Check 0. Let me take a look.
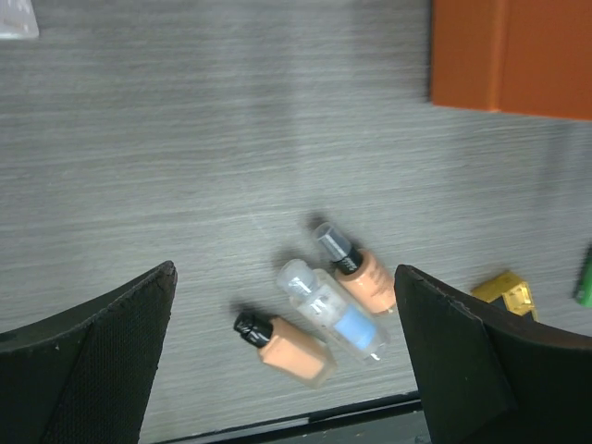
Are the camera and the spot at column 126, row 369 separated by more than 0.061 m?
yes
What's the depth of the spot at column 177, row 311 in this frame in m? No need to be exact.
around 0.30 m
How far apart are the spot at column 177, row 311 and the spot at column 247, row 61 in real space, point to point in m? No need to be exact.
around 0.20 m
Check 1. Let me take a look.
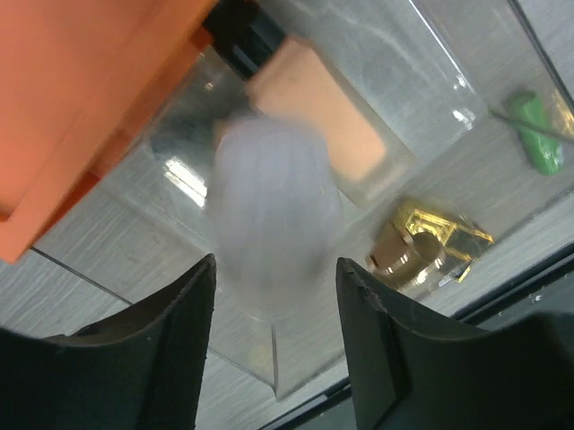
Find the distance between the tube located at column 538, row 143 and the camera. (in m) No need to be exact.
around 0.25 m
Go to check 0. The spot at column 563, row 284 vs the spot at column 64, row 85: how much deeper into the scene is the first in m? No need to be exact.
around 0.16 m
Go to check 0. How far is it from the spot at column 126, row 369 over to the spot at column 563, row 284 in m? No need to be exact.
around 0.44 m
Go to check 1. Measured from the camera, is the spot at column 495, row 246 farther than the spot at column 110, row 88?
yes
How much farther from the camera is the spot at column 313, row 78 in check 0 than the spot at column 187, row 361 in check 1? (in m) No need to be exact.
0.16 m
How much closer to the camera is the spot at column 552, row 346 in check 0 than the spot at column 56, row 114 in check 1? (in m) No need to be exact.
0.03 m
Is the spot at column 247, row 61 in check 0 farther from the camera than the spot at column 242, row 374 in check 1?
no
